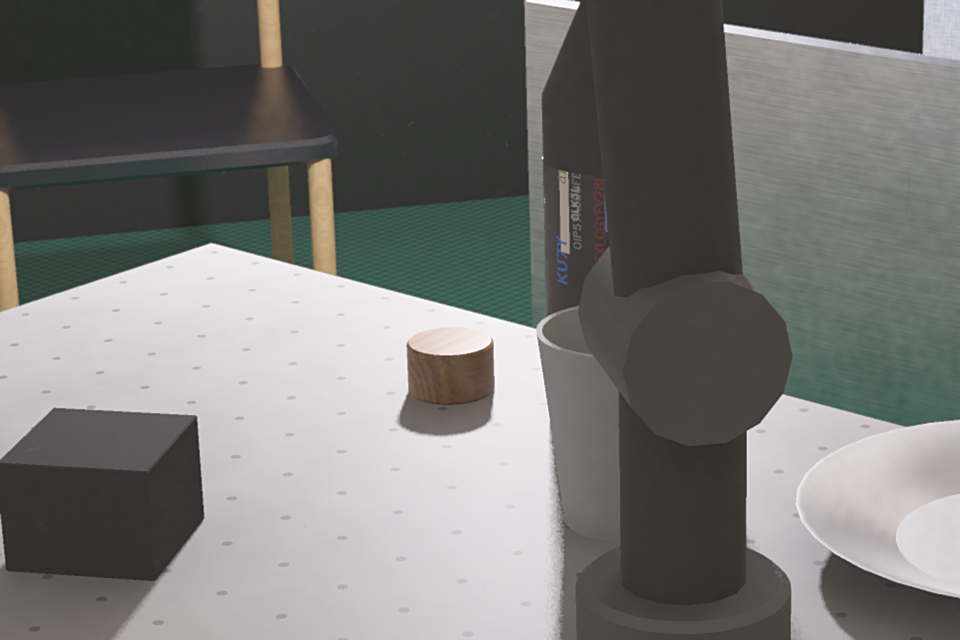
The z-distance from the camera to the box near (101, 493) is 1.22 m.
The camera sees the spot at pixel (69, 455) at a depth of 1.23 m.
The cylinder near (450, 365) sits 1.43 m from the camera.
Looking through the camera, the spot at pixel (955, 561) is about 1.21 m away.
The spot at pixel (595, 609) sits 1.11 m from the camera.
The camera sees the spot at pixel (67, 539) at a depth of 1.23 m.
Out of the spot at pixel (259, 374) and the spot at pixel (194, 604), closest to the camera is the spot at pixel (194, 604).
The z-distance from the camera to the spot at pixel (129, 526) is 1.22 m.
